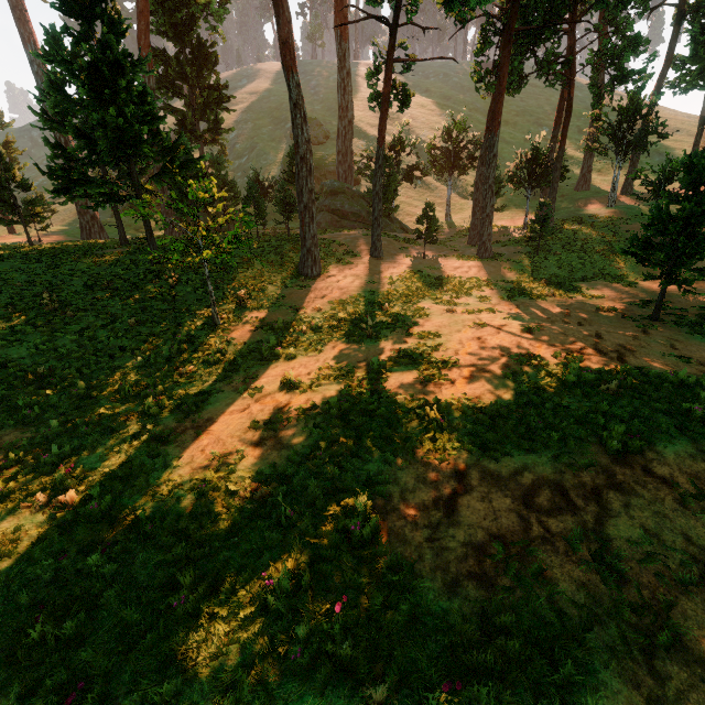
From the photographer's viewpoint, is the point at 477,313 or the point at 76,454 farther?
the point at 477,313

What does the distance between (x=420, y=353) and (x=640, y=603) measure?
7730mm

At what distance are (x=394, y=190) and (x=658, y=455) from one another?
1051 inches

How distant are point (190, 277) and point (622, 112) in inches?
1465

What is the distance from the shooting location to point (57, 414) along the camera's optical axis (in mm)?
9508

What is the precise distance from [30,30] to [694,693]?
4399cm

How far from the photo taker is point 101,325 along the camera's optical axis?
13.5 metres

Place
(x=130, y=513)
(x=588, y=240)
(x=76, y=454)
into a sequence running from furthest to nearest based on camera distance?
1. (x=588, y=240)
2. (x=76, y=454)
3. (x=130, y=513)

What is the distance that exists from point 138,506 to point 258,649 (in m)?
3.54

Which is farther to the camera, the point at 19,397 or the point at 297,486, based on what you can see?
the point at 19,397

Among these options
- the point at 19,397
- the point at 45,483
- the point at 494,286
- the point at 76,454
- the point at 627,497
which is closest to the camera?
the point at 627,497

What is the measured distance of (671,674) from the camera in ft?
12.6

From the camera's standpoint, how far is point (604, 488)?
5.86m

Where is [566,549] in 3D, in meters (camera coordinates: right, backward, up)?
(3.02, -4.98, -2.78)

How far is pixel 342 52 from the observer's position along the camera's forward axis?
97.3 ft

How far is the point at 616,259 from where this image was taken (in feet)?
75.6

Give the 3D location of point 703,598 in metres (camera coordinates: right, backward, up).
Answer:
(4.42, -4.44, -3.10)

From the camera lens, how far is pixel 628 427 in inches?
278

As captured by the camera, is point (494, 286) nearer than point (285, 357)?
No

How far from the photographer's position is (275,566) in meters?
4.92

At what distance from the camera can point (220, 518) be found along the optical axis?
19.3 feet

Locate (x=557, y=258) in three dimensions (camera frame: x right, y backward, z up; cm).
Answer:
(1383, -2373, 634)

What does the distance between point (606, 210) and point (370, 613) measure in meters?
38.4
